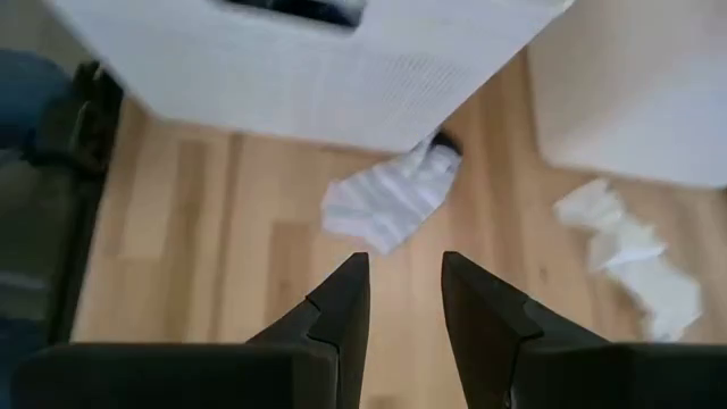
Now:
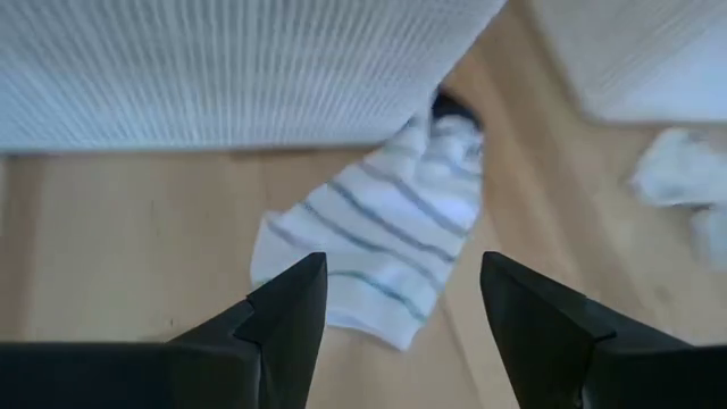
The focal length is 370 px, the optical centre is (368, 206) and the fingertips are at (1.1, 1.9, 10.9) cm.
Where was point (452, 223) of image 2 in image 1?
[427, 204]
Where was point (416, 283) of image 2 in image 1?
[397, 227]
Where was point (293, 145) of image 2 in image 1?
[352, 148]
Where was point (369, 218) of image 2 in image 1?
[383, 192]
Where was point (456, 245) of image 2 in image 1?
[424, 215]
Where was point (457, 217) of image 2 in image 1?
[430, 202]
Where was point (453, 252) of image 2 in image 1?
[422, 218]
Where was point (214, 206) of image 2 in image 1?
[309, 171]
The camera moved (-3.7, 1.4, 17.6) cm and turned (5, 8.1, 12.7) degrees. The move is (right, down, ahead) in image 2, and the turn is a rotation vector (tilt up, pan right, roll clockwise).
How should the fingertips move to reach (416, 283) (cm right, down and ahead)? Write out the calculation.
Same point in image 1: (397, 227)
Lens distortion: small
Corrected for the turn = (397, 227) rotated by (-5, -8.1, -12.7) degrees = (353, 258)
Disparity in x = 353 − 416 = -63 px
Pixels from centre = 353 − 368 = -15 px
Depth = (focal length × move right − pixels from centre × move ahead) ÷ disparity = (370 × (-3.7) − (-15) × 17.6) ÷ (-63) = (-1369 − (-264)) ÷ (-63) = -1105 ÷ (-63) = 17.5 cm
Right of the camera = (x − centre x) × depth ÷ focal length = (416 − 368) × 17.5 ÷ 370 = 2.3 cm
Down from the camera = (y − centre y) × depth ÷ focal length = (283 − 206) × 17.5 ÷ 370 = 3.6 cm
Offset = (right, down, depth) − fingertips = (2.3, 3.6, 17.5) − (1.1, 1.9, 10.9) = (1.2, 1.7, 6.6) cm
Between the fingers? no
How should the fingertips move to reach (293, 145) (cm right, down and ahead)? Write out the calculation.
Same point in image 1: (352, 148)
Lens distortion: small
Corrected for the turn = (352, 148) rotated by (-5, -8.1, -12.7) degrees = (291, 191)
Disparity in y = 191 − 145 = 46 px
Pixels from centre = 191 − 206 = -15 px
Depth = (focal length × move down − pixels from centre × move ahead) ÷ disparity = (370 × 1.4 − (-15) × 17.6) ÷ 46 = (518 − (-264)) ÷ 46 = 782 ÷ 46 = 17.0 cm
Right of the camera = (x − centre x) × depth ÷ focal length = (293 − 368) × 17.0 ÷ 370 = -3.4 cm
Down from the camera = (y − centre y) × depth ÷ focal length = (145 − 206) × 17.0 ÷ 370 = -2.8 cm
Offset = (right, down, depth) − fingertips = (-3.4, -2.8, 17.0) − (1.1, 1.9, 10.9) = (-4.5, -4.7, 6.1) cm
Between the fingers? no
